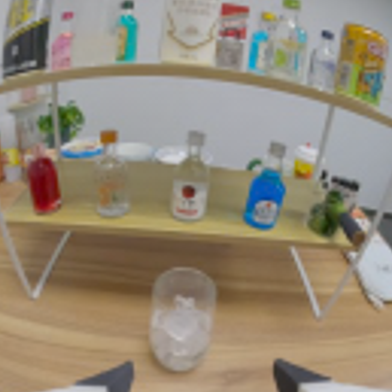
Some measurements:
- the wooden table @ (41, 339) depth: 28.8 centimeters
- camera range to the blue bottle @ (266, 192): 28.1 centimeters
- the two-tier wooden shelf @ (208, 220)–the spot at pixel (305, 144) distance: 206.5 centimeters
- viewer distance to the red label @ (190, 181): 27.4 centimeters
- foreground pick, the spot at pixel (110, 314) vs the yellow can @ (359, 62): the yellow can @ (359, 62)
